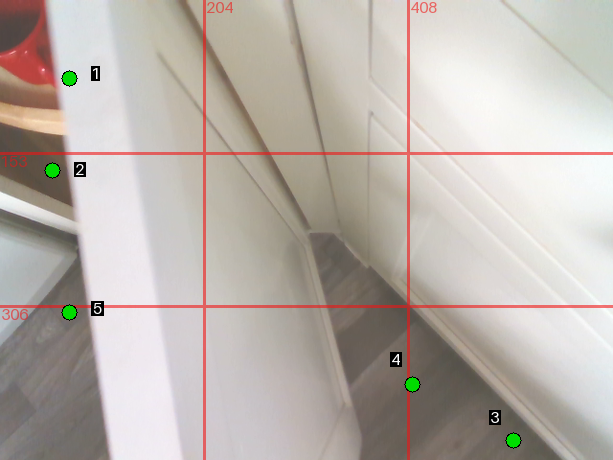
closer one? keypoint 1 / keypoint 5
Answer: keypoint 1
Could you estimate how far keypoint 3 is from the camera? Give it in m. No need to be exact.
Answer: 0.88 metres
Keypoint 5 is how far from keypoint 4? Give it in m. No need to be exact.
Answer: 0.59 metres
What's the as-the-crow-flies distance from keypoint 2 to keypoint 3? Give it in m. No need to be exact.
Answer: 0.81 metres
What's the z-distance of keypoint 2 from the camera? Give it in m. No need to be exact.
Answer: 0.90 metres
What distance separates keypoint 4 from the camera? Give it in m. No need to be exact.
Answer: 0.92 metres
